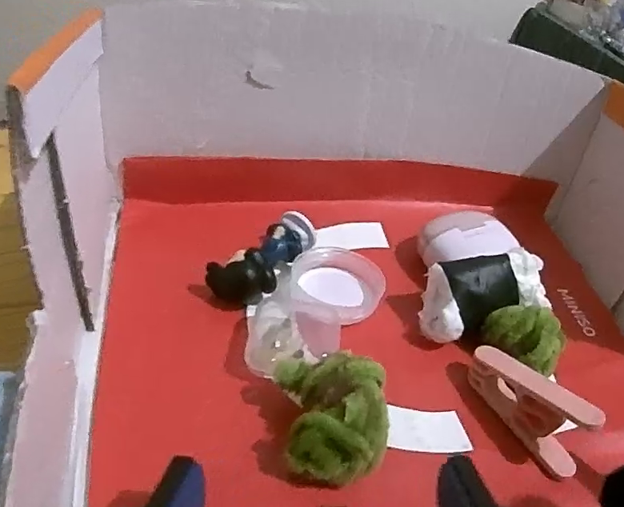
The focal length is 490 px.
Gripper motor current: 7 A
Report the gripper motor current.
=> 7 A
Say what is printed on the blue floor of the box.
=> The floor is red, with MINISO printed on it.
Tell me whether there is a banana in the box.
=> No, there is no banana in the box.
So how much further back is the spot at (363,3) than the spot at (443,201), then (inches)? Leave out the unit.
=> 33.1
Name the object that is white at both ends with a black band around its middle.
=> A toy rice roll or sushi
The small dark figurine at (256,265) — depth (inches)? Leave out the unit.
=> 7.9
